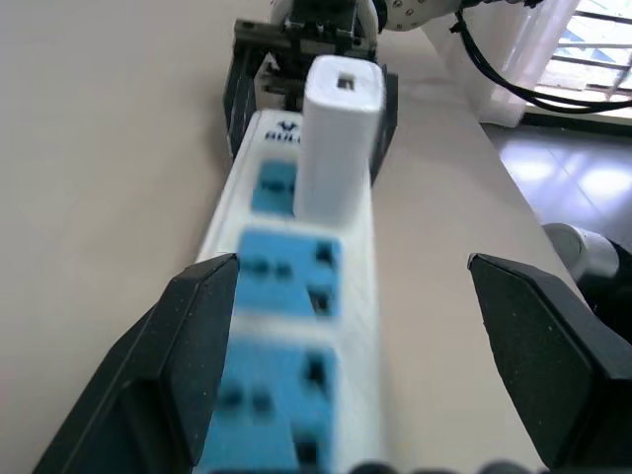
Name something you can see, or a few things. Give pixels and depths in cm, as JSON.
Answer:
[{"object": "strip", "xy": [297, 286], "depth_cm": 12.0}, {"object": "charger", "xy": [341, 138], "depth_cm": 11.2}]

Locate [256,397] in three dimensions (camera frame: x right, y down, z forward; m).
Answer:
(-0.015, 0.040, 0.097)

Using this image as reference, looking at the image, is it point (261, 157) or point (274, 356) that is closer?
point (274, 356)

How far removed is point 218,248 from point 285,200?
3.2 centimetres

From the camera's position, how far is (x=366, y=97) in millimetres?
109

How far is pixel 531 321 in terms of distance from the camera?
7.5cm

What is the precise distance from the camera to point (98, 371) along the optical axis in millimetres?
61

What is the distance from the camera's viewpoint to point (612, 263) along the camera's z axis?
13.33 inches

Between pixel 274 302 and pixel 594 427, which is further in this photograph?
pixel 274 302

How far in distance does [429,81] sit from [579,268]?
20.8 cm

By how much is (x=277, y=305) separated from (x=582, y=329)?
0.07 meters

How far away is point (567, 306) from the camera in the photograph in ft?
0.23

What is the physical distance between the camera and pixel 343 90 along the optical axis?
0.11 m

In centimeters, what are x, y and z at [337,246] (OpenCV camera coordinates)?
(0.7, 0.3, 13.3)

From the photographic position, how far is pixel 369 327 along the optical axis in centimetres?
11.4

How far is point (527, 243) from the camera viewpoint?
184mm

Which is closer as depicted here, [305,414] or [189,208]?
[305,414]

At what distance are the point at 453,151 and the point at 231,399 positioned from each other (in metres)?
0.19
